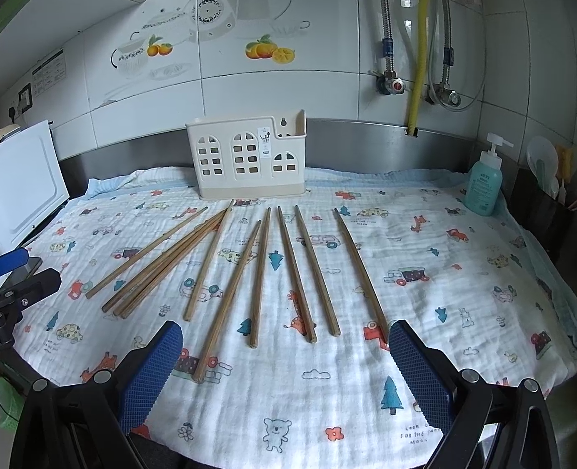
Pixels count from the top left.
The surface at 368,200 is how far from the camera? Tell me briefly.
Roughly 43.0 centimeters from the viewpoint.
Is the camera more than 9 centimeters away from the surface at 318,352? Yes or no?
Yes
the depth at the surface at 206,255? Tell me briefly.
Roughly 31.1 centimeters.
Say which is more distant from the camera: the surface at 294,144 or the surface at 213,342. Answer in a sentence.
The surface at 294,144, it's more distant.
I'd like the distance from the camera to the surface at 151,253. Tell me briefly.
31.9 centimeters.
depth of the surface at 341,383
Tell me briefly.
Approximately 17.4 centimeters.
